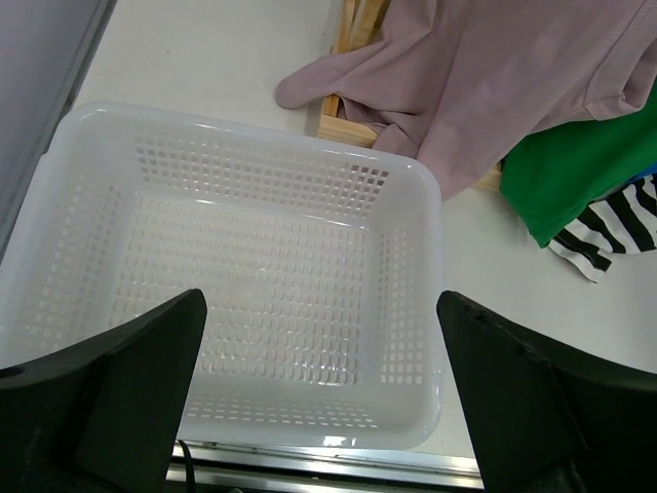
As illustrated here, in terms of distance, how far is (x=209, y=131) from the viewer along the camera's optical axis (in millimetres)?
362

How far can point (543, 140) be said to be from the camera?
428mm

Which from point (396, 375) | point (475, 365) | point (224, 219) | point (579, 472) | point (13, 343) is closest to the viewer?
point (579, 472)

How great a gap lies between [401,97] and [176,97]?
27.3cm

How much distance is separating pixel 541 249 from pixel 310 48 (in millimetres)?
402

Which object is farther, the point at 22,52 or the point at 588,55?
the point at 22,52

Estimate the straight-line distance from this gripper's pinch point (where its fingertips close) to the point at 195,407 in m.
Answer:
0.23

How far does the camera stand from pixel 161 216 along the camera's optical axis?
43.0cm

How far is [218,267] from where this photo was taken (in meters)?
0.43

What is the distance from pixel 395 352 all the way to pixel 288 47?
420mm

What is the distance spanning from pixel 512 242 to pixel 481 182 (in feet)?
0.29

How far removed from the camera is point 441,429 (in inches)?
16.88

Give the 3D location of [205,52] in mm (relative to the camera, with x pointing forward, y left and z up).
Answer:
(509, 159, 253)

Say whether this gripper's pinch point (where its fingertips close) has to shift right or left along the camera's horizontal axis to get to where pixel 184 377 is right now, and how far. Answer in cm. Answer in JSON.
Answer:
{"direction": "left", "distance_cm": 4.4}

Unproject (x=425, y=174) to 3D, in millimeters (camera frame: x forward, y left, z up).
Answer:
(395, -94, 75)

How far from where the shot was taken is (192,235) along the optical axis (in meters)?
0.43

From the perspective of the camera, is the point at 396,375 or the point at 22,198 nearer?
the point at 396,375

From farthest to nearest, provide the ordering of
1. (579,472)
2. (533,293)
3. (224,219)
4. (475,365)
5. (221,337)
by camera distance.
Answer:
(533,293), (224,219), (221,337), (475,365), (579,472)

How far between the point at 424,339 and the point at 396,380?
0.05m

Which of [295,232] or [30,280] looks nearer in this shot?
[30,280]

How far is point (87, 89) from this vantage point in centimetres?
46.2

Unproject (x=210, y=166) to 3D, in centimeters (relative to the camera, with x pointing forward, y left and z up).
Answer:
(39.9, 11.9, 8.3)

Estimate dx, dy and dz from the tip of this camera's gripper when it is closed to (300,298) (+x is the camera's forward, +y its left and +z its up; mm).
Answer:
(285, 30, -33)

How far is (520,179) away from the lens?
46.5 centimetres

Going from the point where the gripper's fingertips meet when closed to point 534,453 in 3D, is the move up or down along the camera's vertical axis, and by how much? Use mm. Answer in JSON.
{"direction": "down", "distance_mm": 23}

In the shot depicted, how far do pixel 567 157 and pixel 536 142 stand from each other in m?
0.04

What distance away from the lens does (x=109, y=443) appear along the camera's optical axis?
0.08m
